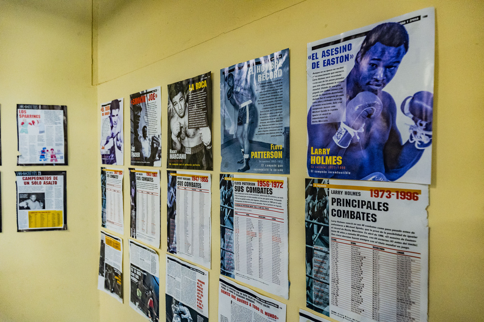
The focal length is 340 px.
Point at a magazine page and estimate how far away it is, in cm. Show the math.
Pixel: (41, 201)
Opposite edges: (40, 171), (42, 230)
Size in the image = sqrt((42 - 40)**2 + (230 - 171)**2) = 59 px
Physical size ~ 28.0 cm
Depth = focal length * physical size / size in the image = 340 * 28.0 / 59 = 161.4 cm
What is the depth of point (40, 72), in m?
1.583
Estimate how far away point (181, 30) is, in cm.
116.0
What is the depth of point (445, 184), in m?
0.645
